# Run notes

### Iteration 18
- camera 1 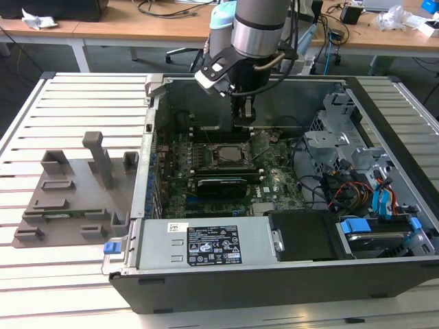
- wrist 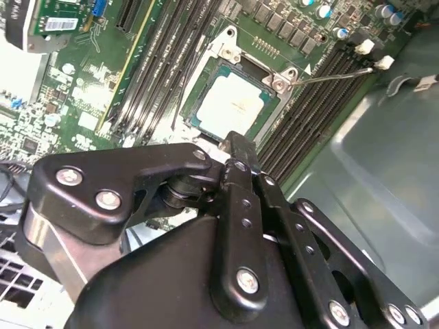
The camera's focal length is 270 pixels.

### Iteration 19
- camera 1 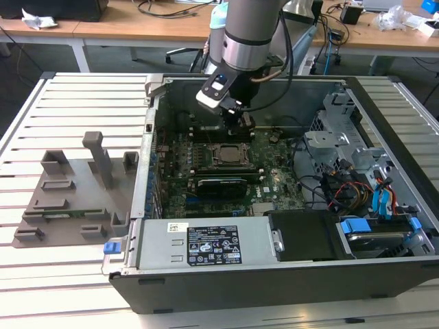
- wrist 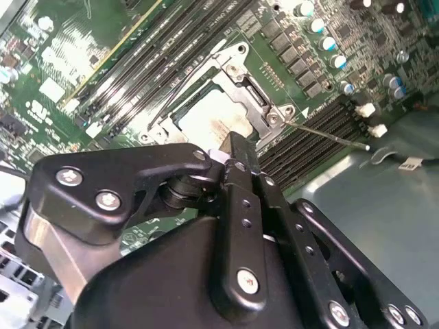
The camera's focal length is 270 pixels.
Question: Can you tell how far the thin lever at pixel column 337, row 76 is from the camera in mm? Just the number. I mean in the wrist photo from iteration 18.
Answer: 209

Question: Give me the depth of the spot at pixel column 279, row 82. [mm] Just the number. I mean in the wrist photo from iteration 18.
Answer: 209

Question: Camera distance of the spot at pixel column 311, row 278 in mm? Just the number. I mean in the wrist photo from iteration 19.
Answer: 72

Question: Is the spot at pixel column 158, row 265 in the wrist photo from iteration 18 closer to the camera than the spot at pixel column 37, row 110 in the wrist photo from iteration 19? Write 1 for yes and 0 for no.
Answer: 1

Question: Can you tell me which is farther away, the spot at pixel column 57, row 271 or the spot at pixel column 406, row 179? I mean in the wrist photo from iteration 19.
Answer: spot at pixel column 406, row 179

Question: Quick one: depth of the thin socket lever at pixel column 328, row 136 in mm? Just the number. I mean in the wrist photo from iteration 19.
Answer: 209

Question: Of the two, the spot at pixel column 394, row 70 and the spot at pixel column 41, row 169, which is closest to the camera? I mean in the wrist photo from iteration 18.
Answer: spot at pixel column 41, row 169

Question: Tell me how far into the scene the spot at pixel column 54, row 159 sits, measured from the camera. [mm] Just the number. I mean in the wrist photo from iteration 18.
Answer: 71

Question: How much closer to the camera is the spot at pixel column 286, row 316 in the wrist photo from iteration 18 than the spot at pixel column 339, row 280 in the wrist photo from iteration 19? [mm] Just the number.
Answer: 34

